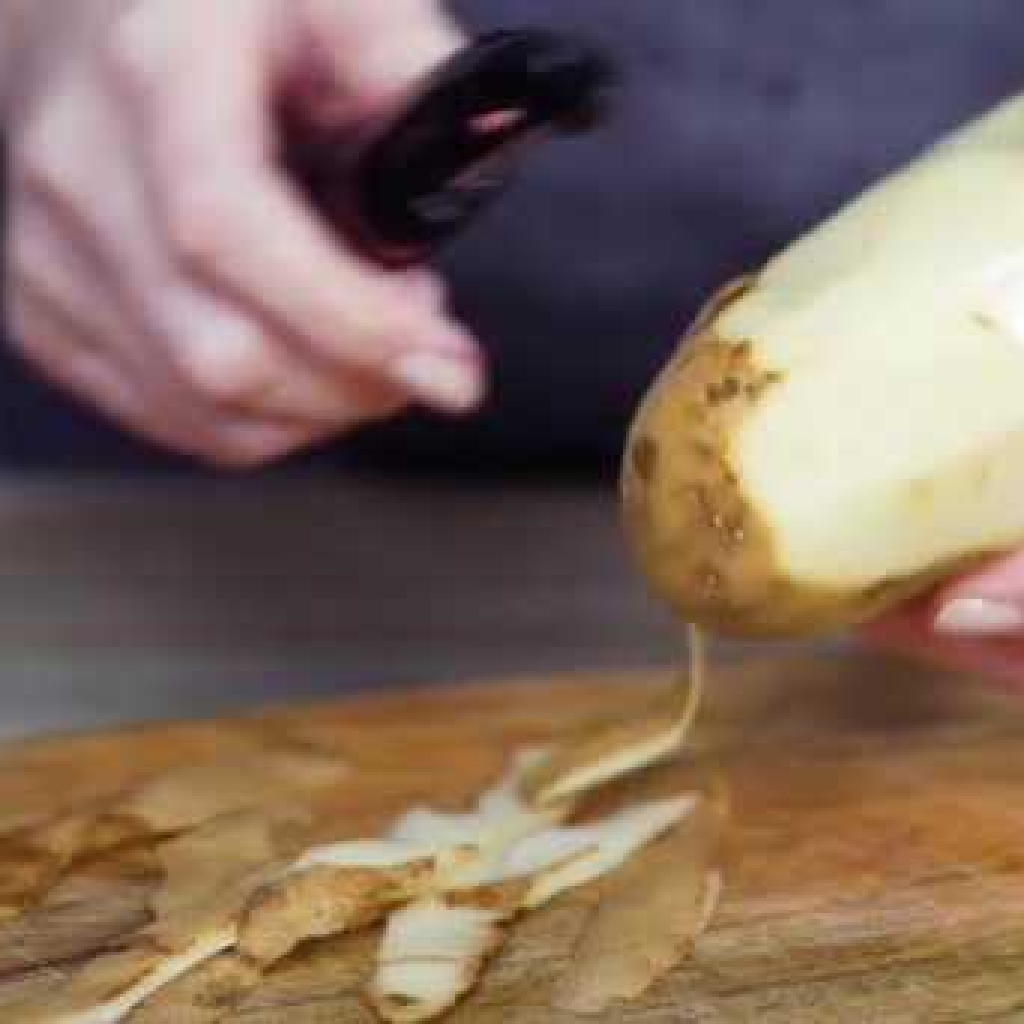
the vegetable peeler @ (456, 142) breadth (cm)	2
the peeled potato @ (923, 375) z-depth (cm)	54
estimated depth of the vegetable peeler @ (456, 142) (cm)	57
